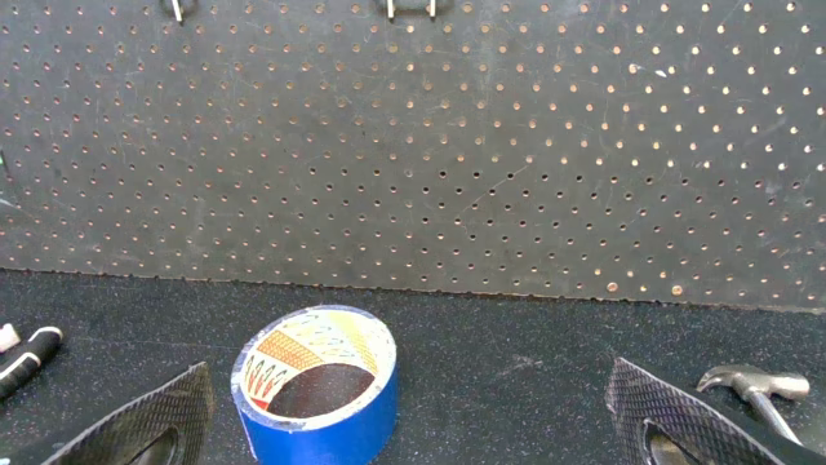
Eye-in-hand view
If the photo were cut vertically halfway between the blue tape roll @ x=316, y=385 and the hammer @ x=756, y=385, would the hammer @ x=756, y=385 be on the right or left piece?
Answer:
Right.
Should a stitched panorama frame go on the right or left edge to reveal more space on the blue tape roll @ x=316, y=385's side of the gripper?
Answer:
Left.
